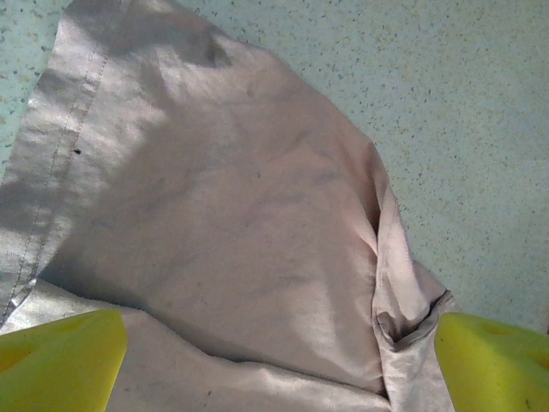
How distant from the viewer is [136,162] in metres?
0.199

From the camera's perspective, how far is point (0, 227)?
0.551 feet

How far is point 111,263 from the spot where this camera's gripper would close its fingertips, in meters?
0.140

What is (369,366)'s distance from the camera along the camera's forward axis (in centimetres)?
31.2

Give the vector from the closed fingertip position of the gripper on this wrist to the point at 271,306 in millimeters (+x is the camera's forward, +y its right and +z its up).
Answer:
(160, -3, -42)

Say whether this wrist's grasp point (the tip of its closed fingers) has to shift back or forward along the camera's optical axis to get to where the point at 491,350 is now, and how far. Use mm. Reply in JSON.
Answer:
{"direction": "back", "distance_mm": 23}

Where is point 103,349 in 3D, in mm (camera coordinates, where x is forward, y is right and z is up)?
(83, -43, -36)

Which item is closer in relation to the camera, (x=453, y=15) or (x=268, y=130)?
(x=268, y=130)

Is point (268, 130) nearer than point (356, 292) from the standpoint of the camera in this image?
Yes

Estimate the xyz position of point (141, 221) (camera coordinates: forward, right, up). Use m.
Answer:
(0.202, -0.080, -0.010)

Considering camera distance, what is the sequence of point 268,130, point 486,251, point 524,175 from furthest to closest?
1. point 524,175
2. point 486,251
3. point 268,130

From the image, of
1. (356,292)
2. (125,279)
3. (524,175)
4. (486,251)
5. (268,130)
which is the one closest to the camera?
(125,279)

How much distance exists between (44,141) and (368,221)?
0.245 meters

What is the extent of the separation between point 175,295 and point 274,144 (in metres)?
0.125

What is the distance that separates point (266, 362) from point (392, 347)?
0.459 ft

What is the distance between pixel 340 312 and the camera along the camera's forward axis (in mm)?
289

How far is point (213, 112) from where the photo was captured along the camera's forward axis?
221 mm

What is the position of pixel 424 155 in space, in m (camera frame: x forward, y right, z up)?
(0.334, 0.150, 0.050)

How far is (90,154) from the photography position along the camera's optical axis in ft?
0.613

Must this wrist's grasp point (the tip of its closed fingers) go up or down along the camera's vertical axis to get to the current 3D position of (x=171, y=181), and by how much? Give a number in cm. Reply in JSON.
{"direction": "up", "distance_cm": 4.9}

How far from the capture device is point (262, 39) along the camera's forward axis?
0.237m

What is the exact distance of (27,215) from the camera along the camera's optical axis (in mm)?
173

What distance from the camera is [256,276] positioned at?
245mm

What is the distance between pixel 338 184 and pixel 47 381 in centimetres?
24.2

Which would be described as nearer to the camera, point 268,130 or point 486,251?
point 268,130

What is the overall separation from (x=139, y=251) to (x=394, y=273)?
0.231 metres

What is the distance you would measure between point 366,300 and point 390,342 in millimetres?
56
